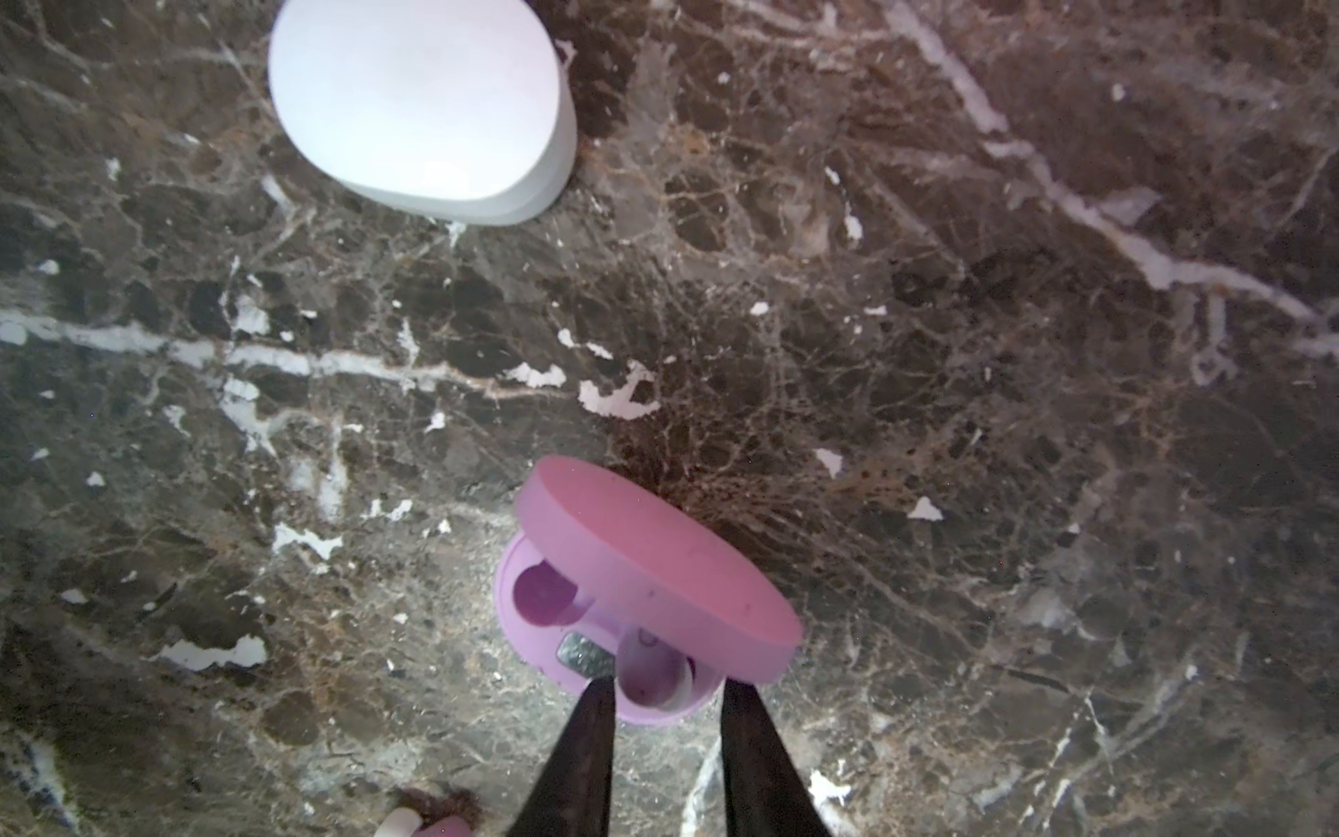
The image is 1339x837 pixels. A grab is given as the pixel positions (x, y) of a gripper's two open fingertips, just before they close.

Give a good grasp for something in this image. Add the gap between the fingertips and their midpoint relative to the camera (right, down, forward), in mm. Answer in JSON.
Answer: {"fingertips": [[613, 625], [719, 429]], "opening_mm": 47, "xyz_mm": [0, 20, 102]}

